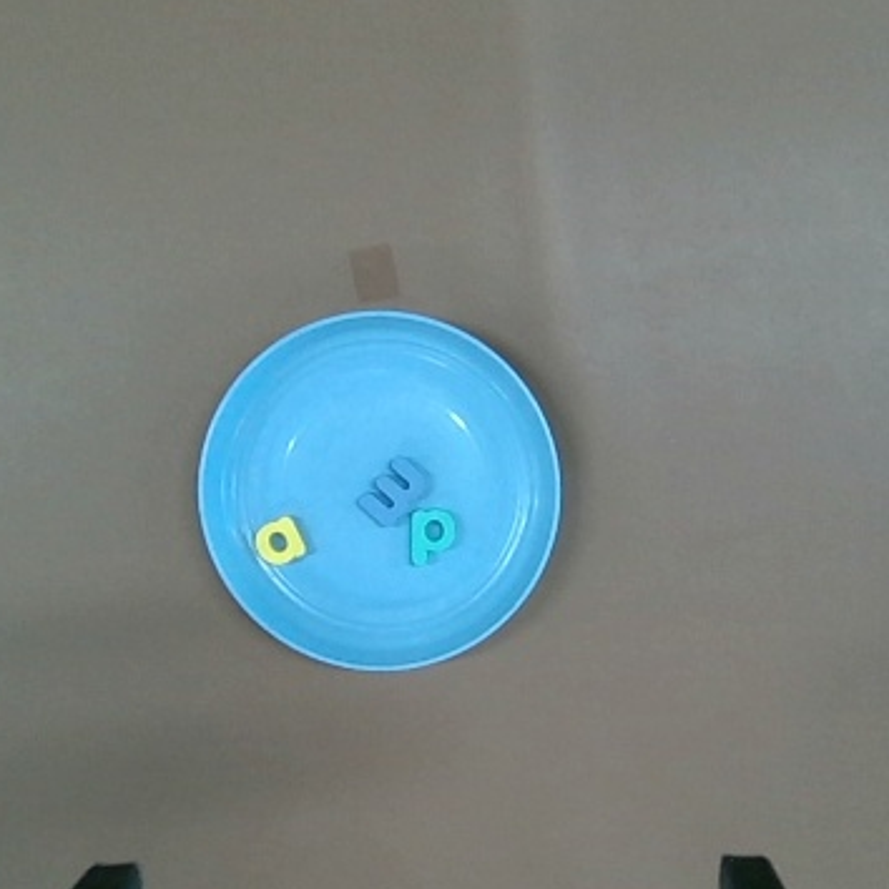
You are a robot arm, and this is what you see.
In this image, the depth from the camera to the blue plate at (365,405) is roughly 54.7 centimeters.
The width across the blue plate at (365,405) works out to 19.8 centimeters.
